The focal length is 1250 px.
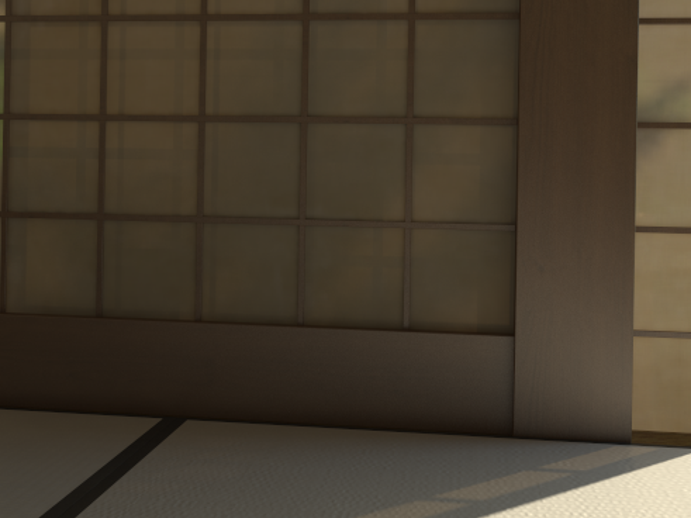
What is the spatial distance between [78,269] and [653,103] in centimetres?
147

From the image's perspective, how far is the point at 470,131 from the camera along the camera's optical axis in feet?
9.82

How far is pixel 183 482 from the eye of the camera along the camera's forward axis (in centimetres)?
239

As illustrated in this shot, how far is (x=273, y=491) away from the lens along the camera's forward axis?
7.71ft

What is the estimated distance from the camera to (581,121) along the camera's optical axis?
2875 millimetres

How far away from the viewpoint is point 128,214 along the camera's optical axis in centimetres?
309

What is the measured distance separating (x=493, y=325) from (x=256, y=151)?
0.70m

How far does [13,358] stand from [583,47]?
5.15ft

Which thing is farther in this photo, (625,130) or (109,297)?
(109,297)

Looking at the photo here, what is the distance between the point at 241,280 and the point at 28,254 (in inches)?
21.8

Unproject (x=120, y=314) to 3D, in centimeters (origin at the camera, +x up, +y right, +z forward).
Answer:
(-14, -56, 311)

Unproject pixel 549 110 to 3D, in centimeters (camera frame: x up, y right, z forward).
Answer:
(34, 46, 288)

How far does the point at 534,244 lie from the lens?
291cm

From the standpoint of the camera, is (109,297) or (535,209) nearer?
(535,209)

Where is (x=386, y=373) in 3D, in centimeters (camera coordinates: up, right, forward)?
(-27, 9, 300)

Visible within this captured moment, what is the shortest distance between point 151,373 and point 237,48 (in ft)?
2.71

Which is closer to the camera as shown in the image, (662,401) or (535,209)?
(535,209)

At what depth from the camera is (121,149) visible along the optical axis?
121 inches

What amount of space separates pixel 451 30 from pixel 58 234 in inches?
43.2

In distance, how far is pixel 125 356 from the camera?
3.06 m

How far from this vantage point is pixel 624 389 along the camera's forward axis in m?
2.91
